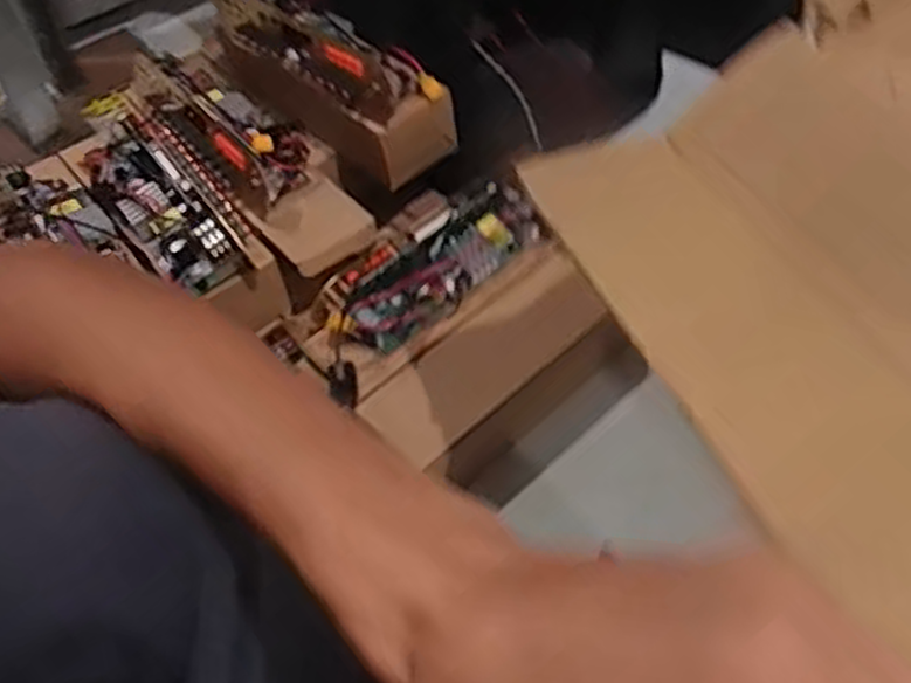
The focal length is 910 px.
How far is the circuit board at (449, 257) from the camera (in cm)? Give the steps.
Opposite edges: (332, 346), (524, 194)
Actual size ≈ 22.9 cm
Size in pixels = √((524 - 332)² + (346 - 194)²) = 245 px
Depth = focal length · actual size / size in pixels = 910 · 22.9 / 245 = 85.1 cm
